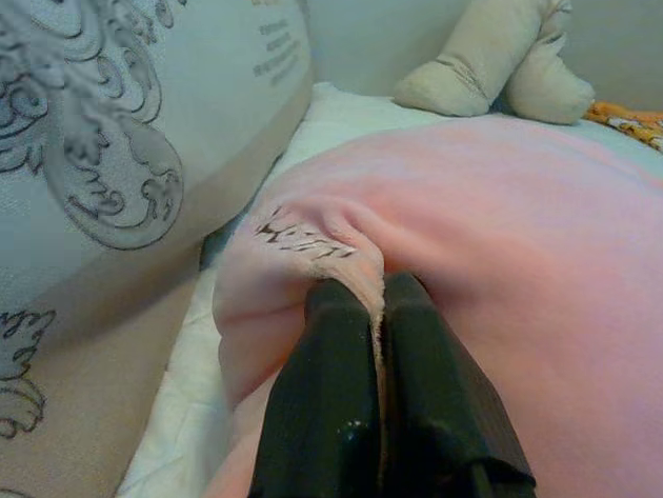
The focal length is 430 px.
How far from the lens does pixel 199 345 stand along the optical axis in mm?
297

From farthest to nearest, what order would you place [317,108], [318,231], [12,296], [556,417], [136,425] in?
[317,108] > [136,425] > [12,296] > [318,231] > [556,417]

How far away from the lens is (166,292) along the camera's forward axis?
30.3 centimetres

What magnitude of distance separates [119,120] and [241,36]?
0.284 metres

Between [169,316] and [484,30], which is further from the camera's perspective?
[484,30]

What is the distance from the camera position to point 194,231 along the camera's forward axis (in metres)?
0.327

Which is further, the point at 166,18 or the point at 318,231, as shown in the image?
the point at 166,18

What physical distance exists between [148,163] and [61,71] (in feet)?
0.236

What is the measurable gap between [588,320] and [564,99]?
1.140 m

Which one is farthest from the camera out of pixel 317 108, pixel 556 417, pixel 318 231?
pixel 317 108

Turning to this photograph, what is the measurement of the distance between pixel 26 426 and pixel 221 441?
95mm

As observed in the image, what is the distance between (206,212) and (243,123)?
0.152 meters

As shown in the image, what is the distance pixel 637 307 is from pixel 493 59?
43.46 inches

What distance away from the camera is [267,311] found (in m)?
0.115

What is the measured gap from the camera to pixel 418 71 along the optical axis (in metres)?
1.085

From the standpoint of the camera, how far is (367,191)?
12.5 centimetres

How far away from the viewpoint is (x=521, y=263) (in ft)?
0.312

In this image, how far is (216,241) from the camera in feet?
1.299

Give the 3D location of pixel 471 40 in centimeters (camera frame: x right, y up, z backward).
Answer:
(34.5, 51.1, -104.4)

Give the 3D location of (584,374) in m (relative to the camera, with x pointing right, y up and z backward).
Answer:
(0.048, -0.024, -0.080)

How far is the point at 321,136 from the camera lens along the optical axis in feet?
2.590

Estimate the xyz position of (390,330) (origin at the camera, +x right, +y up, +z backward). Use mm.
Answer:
(10, -14, -73)

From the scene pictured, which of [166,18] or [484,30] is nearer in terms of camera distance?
[166,18]
